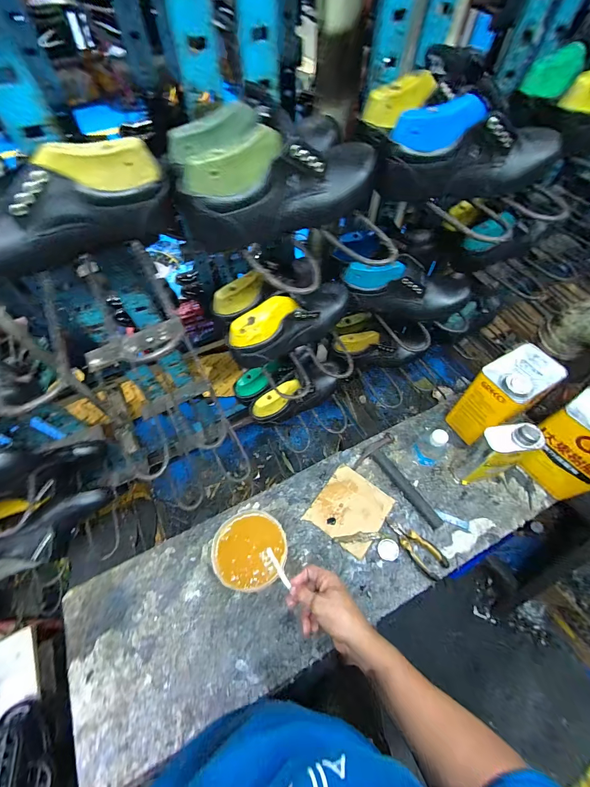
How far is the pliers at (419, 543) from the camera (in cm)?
69.7
